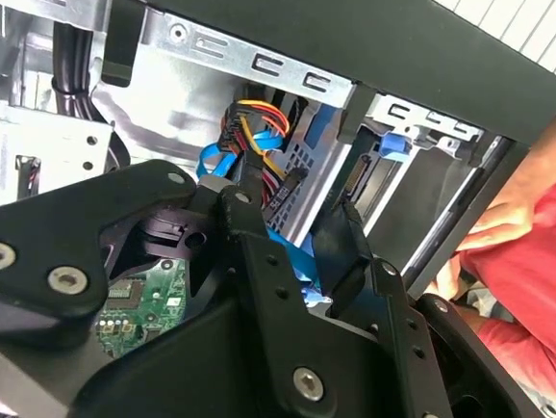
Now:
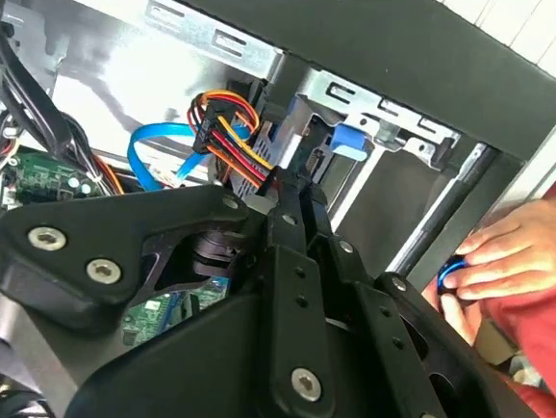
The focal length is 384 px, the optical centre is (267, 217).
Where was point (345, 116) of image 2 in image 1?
[394, 126]
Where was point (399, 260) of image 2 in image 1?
[429, 239]
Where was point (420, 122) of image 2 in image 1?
[456, 126]
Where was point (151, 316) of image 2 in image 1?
[173, 312]
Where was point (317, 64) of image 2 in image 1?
[385, 91]
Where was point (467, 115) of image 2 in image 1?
[493, 116]
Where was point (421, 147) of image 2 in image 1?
[449, 143]
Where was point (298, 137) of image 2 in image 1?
[348, 146]
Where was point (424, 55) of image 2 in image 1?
[467, 73]
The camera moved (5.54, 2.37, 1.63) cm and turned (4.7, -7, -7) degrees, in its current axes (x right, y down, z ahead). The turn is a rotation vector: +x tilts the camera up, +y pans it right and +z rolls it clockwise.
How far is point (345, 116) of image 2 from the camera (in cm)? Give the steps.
In image 1: (394, 126)
Lens distortion: small
Corrected for the turn = (394, 126) rotated by (-4.7, 7, 7) degrees = (455, 174)
Shift in x = 455 - 345 = 110 px
Pixels from centre = 455 - 267 = 188 px
Depth = (focal length * move right - pixels from centre * move ahead) / shift = (384 * 5.54 - 188 * 1.63) / 110 = (2127.36 - 306.44) / 110 = 1820.92 / 110 = 16.6 cm
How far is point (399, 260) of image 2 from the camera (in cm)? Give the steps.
In image 1: (429, 239)
Lens distortion: small
Corrected for the turn = (429, 239) rotated by (-4.7, 7, 7) degrees = (483, 297)
Shift in x = 483 - 399 = 84 px
Pixels from centre = 483 - 267 = 216 px
Depth = (focal length * move right - pixels from centre * move ahead) / shift = (384 * 5.54 - 216 * 1.63) / 84 = (2127.36 - 352.08) / 84 = 1775.28 / 84 = 21.1 cm
